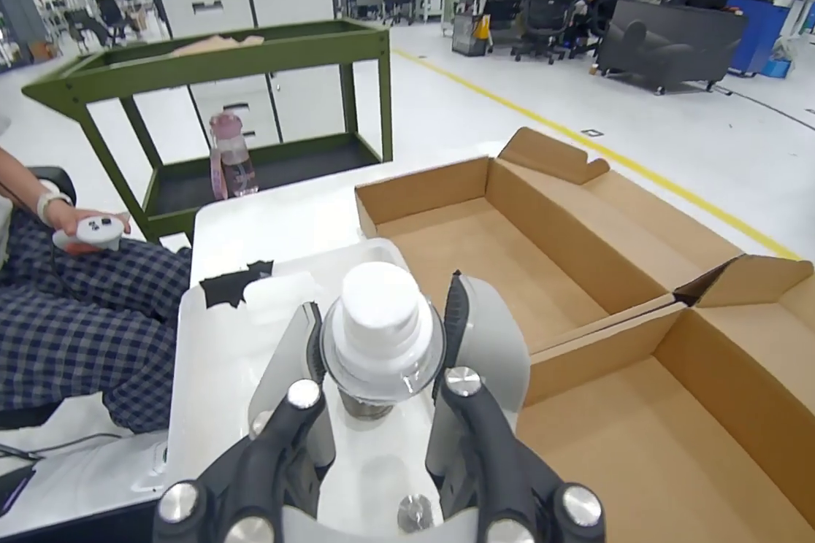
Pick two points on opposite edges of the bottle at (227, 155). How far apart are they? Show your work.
Physical size ≈ 10.1 cm
Edges: (211, 159), (248, 150)
Size in pixels = √((248 - 211)² + (159 - 150)²) = 38 px
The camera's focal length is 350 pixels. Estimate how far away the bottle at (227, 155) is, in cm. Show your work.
Depth = focal length · physical size / size in pixels = 350 · 10.1 / 38 = 93.0 cm
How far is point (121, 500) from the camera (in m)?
0.50
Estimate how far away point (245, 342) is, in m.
0.36
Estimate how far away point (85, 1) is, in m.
4.36
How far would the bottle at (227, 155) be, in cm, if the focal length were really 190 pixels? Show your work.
Depth = focal length · physical size / size in pixels = 190 · 10.1 / 38 = 50.5 cm
